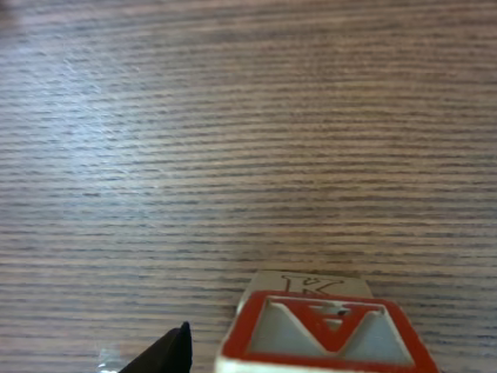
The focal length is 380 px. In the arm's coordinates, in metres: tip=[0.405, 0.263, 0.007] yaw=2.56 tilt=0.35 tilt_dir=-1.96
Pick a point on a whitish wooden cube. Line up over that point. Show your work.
Whitish wooden cube: pixel (324, 360)
Going straight down, the gripper lands at: (288, 324)
Gap right in the image ≈ 0.008 m
Gap up in the image ≈ 0.016 m, after correcting for the viewing angle (in raw pixels, the point is below the landing spot)
Image right, in the arm's axes = (cos(yaw), sin(yaw)) = (cos(2.56), sin(2.56)) = (-0.836, 0.549)
Image up, in the arm's axes = (-sin(yaw), cos(yaw)) = (-0.549, -0.836)
Move = gap right · image right + gap up · image up = 0.008 · (-0.836, 0.549) + 0.016 · (-0.549, -0.836) = (-0.015, -0.009) m
New position = tip + move = (0.405, 0.263) + (-0.015, -0.009) = (0.390, 0.254) m
Length of the move = √((-0.015)² + (-0.009)²) = 0.017 m
Lined up to begin with (within 0.02 m)? 0.017 < 0.02, so yes
